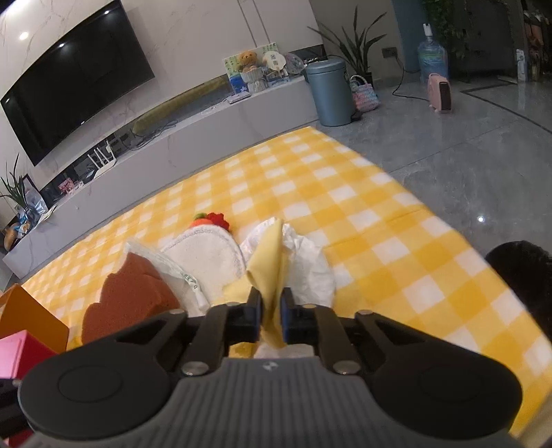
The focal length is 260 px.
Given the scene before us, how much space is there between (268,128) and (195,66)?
67.4 cm

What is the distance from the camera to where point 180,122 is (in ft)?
5.14

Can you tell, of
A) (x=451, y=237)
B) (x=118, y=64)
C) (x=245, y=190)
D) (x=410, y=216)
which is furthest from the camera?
(x=118, y=64)

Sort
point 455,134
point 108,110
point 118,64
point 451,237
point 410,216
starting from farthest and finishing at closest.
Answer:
point 108,110
point 118,64
point 455,134
point 410,216
point 451,237

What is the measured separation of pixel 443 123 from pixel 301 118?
0.89m

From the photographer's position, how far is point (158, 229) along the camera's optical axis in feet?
1.26

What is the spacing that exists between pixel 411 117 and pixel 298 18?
1.03m

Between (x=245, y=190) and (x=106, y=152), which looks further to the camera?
(x=106, y=152)

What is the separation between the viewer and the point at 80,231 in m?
1.59

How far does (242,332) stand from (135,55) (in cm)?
177.1

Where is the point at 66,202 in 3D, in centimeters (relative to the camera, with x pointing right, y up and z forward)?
(-150.4, 21.8, 143.0)

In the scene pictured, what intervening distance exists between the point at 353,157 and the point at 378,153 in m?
0.86

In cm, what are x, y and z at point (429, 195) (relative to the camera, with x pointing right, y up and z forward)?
(55.9, 13.1, 79.3)

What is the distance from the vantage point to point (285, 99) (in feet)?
4.77

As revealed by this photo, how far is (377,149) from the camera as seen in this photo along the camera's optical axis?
111.8cm

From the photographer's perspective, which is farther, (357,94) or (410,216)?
(357,94)

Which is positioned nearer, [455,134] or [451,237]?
[451,237]

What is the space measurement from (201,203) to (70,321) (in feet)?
0.96

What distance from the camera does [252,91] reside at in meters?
1.49

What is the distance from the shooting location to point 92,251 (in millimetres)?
428

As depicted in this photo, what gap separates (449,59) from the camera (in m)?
1.48

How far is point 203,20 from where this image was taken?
47.46 inches

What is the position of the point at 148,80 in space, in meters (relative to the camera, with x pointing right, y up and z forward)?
(-0.782, 0.961, 1.290)
